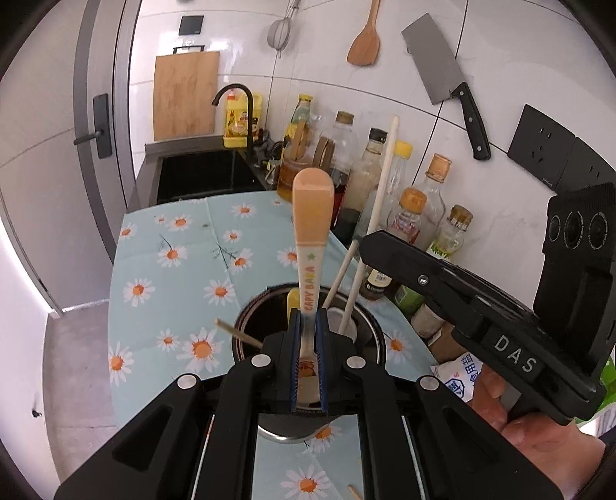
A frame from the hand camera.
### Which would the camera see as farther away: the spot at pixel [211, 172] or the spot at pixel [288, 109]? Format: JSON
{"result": "spot at pixel [211, 172]"}

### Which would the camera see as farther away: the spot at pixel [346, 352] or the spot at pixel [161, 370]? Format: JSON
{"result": "spot at pixel [161, 370]"}

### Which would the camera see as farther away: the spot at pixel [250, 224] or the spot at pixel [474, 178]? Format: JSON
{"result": "spot at pixel [250, 224]"}

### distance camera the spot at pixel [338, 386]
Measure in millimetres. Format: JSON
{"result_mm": 72}

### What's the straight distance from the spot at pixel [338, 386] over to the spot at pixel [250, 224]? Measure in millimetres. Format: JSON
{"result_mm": 465}

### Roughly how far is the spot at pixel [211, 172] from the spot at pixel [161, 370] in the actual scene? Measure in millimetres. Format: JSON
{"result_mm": 835}

